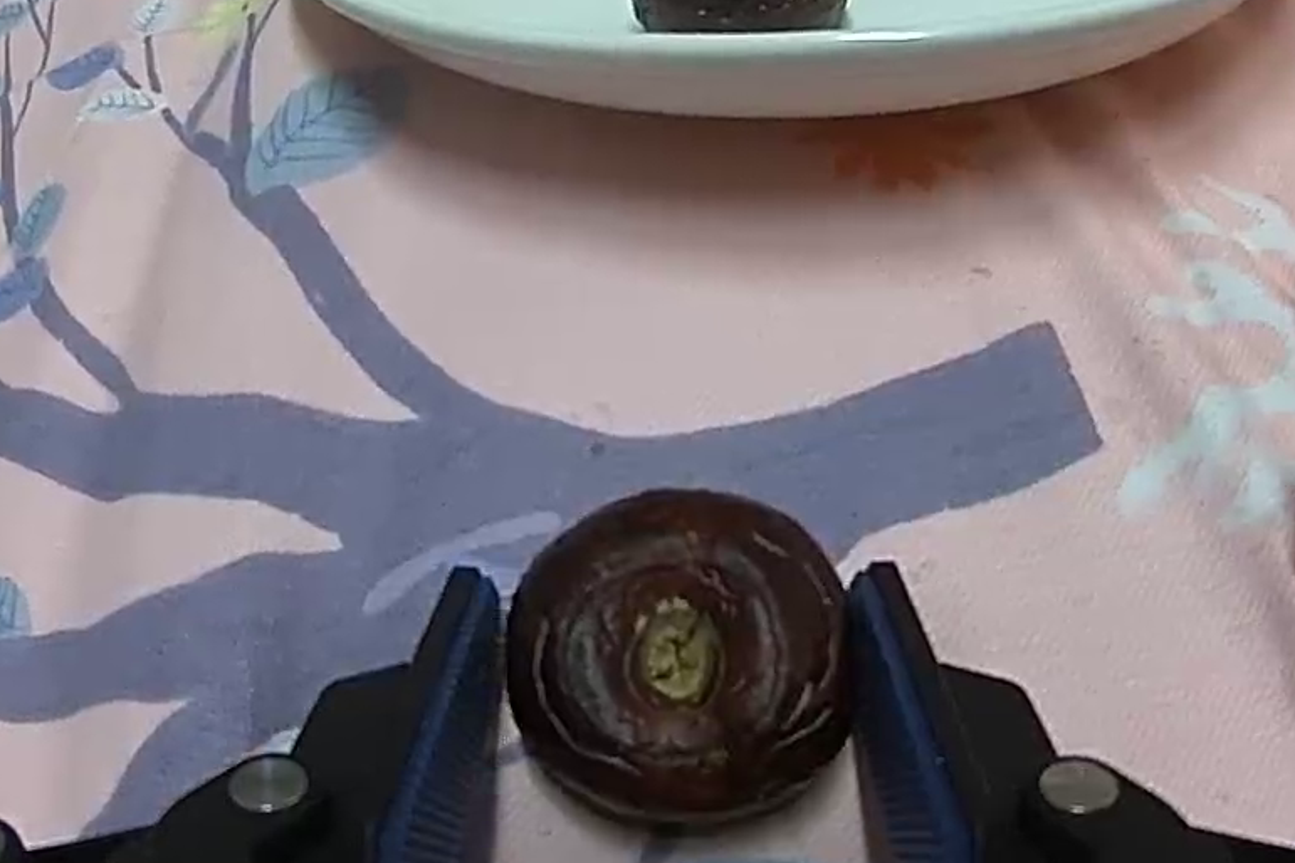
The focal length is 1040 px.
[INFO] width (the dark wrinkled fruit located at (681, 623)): 0.04 m
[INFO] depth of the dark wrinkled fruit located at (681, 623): 0.11 m
